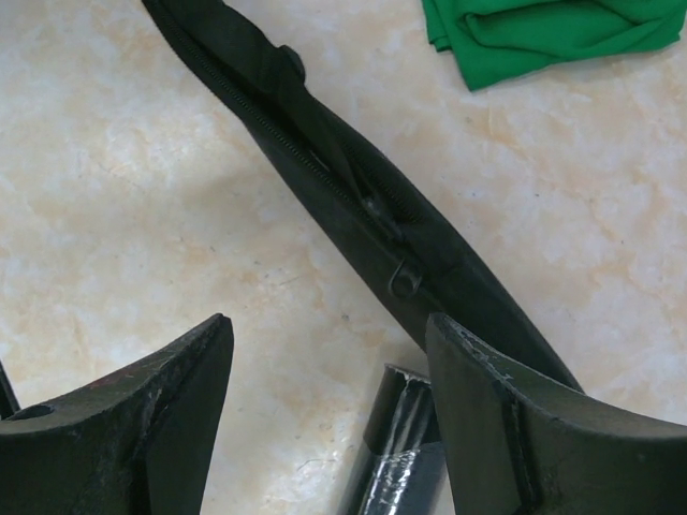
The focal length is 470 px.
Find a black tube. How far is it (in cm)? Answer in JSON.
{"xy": [399, 466], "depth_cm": 31.2}
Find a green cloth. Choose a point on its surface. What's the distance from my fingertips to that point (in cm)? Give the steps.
Where the fingertips would meet: at (329, 324), depth ≈ 14.9 cm
Green cloth: at (507, 37), depth ≈ 38.5 cm
Forward = object depth − fingertip depth = 38.5 − 14.9 = 23.6 cm
Right of the fingertips ≈ 14.2 cm
Down from the fingertips ≈ -20.8 cm
Straight-line distance = √(forward² + right² + down²) = √(23.6² + 14.2² + (-20.8)²) = 34.5 cm
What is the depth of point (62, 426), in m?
0.064
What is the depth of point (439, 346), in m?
0.134
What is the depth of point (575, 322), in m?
0.384
